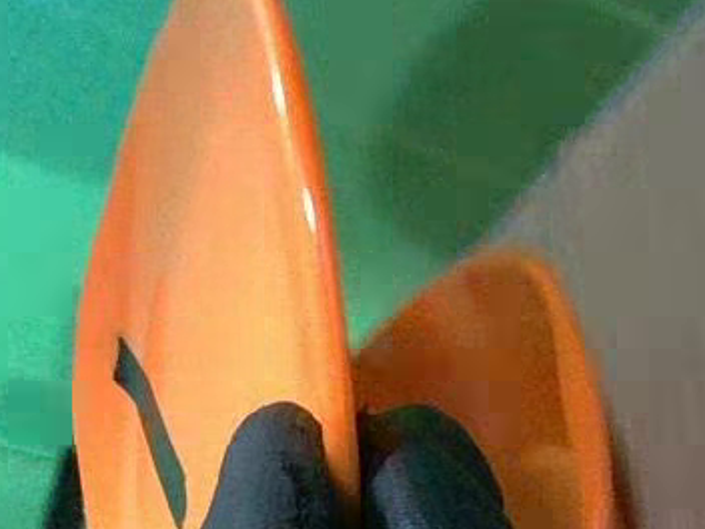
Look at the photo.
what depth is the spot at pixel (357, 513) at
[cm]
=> 7.5
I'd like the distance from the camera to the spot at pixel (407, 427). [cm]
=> 8.1
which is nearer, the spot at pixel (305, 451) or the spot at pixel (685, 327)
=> spot at pixel (305, 451)
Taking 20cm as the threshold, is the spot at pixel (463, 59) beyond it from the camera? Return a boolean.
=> true
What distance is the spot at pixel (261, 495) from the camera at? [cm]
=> 7.1
